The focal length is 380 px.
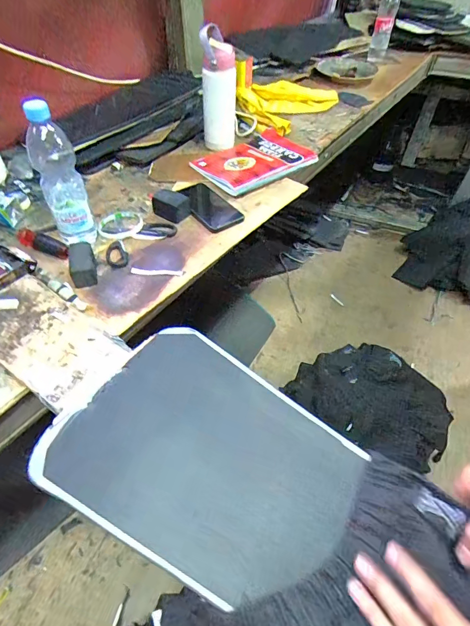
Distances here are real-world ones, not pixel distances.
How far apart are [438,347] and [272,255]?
79.4 cm

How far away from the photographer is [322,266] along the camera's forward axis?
1767mm

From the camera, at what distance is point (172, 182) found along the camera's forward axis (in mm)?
833

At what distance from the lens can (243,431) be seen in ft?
1.500

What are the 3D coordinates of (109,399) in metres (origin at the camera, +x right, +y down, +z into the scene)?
(-0.158, 0.109, 0.473)

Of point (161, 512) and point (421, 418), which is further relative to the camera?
point (421, 418)

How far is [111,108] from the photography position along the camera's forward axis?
3.155ft

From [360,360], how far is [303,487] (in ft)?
2.420

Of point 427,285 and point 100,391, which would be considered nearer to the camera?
point 100,391

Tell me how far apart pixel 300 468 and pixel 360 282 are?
141.6cm

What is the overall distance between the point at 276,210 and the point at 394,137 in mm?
1507

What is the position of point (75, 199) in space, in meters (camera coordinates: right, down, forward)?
(-0.269, -0.192, 0.635)

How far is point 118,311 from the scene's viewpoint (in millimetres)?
591

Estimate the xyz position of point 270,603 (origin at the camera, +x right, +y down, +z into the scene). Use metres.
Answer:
(0.033, 0.268, 0.346)

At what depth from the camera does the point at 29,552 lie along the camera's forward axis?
105.3 centimetres

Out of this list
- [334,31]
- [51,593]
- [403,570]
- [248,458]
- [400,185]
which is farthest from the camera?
[400,185]

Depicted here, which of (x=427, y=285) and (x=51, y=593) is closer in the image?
(x=51, y=593)

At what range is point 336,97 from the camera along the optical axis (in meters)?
1.092

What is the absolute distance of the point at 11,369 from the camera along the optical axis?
0.509 metres

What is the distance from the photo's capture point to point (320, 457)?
1.415 feet

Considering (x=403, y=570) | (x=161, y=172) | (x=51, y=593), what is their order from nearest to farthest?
(x=403, y=570)
(x=161, y=172)
(x=51, y=593)

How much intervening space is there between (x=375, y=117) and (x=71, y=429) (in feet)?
3.923

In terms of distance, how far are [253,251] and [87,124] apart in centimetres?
92.5
